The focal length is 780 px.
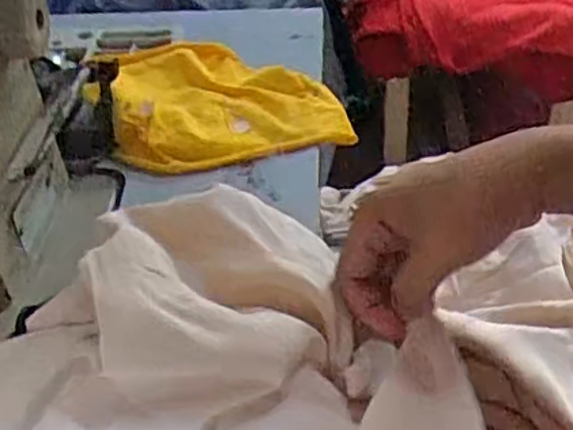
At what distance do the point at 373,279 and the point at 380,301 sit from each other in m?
0.011

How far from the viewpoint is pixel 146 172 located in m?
0.518

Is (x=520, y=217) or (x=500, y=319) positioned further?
(x=500, y=319)

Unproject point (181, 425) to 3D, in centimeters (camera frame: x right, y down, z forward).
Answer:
(-4.6, 9.2, 33.9)

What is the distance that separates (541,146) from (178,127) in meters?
0.258

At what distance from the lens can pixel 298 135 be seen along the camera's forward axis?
531 millimetres

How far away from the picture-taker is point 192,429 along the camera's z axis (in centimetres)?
33.9

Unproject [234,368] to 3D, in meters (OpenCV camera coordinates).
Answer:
(-0.023, 0.067, 0.339)

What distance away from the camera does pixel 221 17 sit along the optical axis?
0.716m

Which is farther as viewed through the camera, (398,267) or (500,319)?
(500,319)

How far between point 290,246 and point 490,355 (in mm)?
209

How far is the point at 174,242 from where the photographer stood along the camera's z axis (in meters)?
0.369

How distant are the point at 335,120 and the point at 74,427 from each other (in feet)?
0.962

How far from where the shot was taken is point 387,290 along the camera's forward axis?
37.9 centimetres

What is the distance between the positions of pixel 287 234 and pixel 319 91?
0.201 m

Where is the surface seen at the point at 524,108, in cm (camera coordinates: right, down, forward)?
(39.3, -17.7, 130.0)

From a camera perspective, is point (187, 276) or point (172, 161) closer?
point (187, 276)

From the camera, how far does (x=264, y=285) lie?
0.373 meters

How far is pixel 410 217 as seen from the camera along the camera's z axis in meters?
0.368

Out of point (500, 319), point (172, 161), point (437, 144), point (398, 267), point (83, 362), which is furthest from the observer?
point (437, 144)

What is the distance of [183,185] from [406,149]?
34.42 inches

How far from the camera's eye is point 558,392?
532mm

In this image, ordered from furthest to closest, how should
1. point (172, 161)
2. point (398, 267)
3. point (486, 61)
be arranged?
point (486, 61)
point (172, 161)
point (398, 267)
